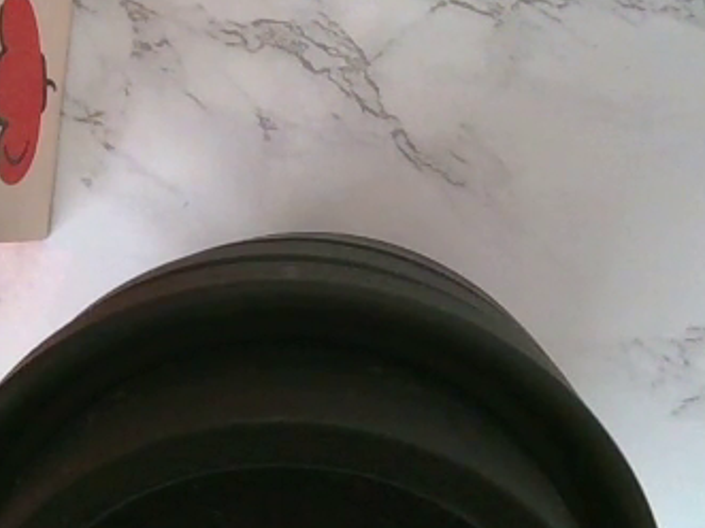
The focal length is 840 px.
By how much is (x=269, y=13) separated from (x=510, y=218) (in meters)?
0.071

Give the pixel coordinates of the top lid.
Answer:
(277, 477)

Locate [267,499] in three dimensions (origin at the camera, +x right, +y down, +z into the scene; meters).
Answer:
(-0.008, 0.022, 0.078)

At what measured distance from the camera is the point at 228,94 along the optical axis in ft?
0.632

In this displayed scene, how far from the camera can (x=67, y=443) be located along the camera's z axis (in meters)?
0.080

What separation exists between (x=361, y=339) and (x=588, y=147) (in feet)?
0.390

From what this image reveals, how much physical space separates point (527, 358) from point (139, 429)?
0.040 metres

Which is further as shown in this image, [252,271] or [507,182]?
[507,182]

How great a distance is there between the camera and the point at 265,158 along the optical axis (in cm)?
19.3

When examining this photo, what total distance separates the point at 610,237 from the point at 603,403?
0.037m

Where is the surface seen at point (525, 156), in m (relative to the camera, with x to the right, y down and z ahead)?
(0.038, -0.023, 0.190)

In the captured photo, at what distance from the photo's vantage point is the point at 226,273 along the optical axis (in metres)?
0.088

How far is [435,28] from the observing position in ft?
0.624

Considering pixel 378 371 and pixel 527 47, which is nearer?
pixel 378 371

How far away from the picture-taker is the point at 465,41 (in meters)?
0.190

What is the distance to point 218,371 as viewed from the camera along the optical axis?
3.21 inches

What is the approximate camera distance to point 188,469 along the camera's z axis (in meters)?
0.074
